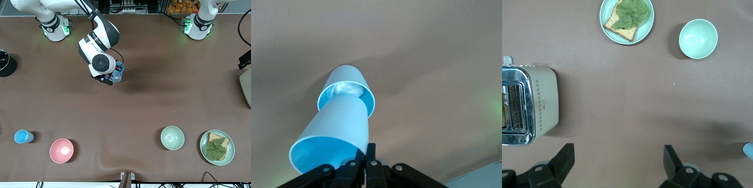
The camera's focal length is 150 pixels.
Do you need to move left to be aligned with the toaster at <529, 104>?
yep
I'd like to know the vertical offset, gripper frame, from my fingers' line to the toaster at <529, 104>. Report lengths in mm.
12 up
Determine the axial distance between the fingertips and the toaster at <529, 104>. Report lengths in mm. Just the number.
291
